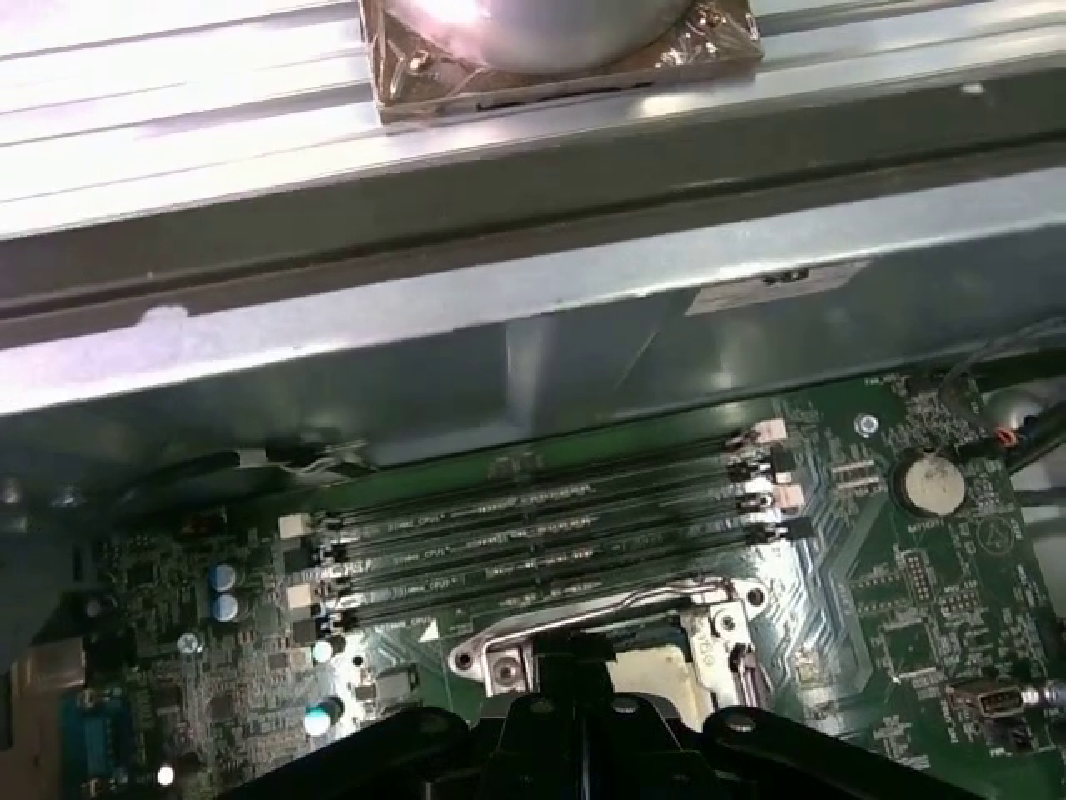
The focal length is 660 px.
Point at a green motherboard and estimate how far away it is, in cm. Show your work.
Location: (908, 599)
Edge pixels: (112, 586), (1043, 586)
Size in the image = 1043 - 112 = 931 px
True size ≈ 30.5 cm
Depth = focal length · true size / size in the image = 660 · 30.5 / 931 = 21.6 cm
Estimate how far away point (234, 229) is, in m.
0.071
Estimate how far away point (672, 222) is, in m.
0.074
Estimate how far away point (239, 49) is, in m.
0.280
